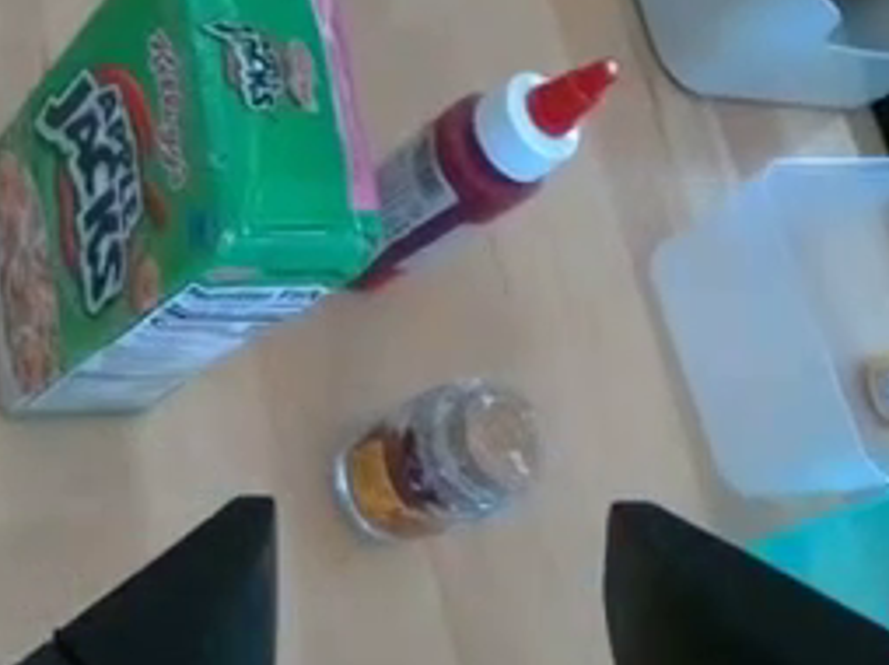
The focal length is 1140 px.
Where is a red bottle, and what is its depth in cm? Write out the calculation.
Location: (474, 166)
Edges: (447, 113), (507, 207)
Span in the image = √((507 − 447)² + (207 − 113)²) = 112 px
True span ≈ 3.2 cm
Distance from the camera = focal length × true span ÷ span in the image = 1140 × 3.2 ÷ 112 = 32.6 cm
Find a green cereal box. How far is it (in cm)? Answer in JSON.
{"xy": [180, 176], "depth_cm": 22.5}
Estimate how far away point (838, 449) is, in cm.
40.9
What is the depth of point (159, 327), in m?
0.241
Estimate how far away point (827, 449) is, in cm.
41.3
